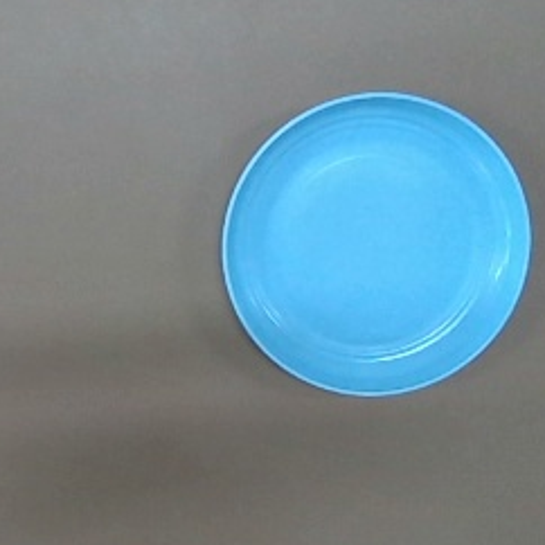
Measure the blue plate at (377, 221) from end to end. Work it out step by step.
Physical span: about 19.6 cm
Edge pixels: (224, 244), (530, 244)
Span in pixels = 530 - 224 = 306 px
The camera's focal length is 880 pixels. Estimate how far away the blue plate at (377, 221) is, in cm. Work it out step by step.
Distance from the camera = focal length * physical span / span in pixels = 880 * 19.6 / 306 = 56.4 cm
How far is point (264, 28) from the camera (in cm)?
56.3
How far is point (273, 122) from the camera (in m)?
0.572
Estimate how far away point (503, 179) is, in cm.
55.3
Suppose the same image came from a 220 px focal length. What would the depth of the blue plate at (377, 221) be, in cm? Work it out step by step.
Distance from the camera = focal length * physical span / span in pixels = 220 * 19.6 / 306 = 14.1 cm
